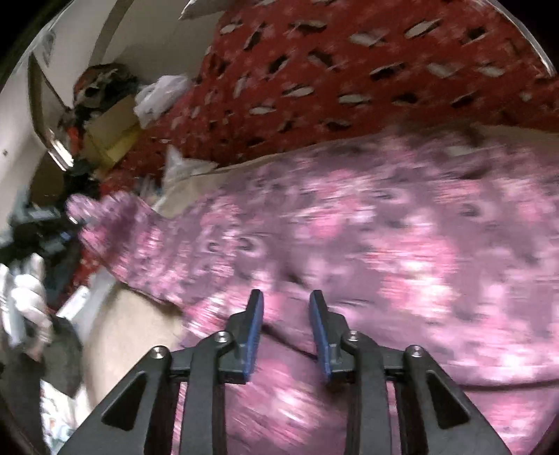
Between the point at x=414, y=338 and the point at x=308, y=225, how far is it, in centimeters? 11.5 centimeters
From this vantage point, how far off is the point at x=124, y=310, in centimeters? 25.0 centimeters
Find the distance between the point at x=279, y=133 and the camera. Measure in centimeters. 36.1 centimeters
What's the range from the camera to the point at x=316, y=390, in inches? 3.8 inches
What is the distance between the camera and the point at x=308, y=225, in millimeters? 172 millimeters
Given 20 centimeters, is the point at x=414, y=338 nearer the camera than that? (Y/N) Y
